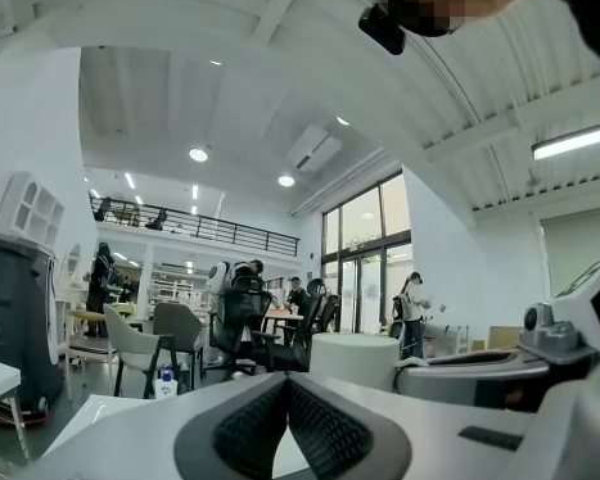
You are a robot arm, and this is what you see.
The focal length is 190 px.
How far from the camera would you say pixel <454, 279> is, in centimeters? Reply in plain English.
Along the camera's viewing axis, pixel <454, 279> is 271.9 centimeters out.
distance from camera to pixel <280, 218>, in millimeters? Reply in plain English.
The distance between the lens and pixel <280, 218> is 7426 millimeters.
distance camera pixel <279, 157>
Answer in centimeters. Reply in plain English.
In this image, the depth of pixel <279, 157> is roughly 605.5 centimeters.
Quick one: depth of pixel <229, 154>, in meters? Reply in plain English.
The camera is separated from pixel <229, 154> by 6.016 meters.
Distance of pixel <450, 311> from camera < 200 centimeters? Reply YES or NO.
NO
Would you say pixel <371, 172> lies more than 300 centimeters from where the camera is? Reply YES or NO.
YES
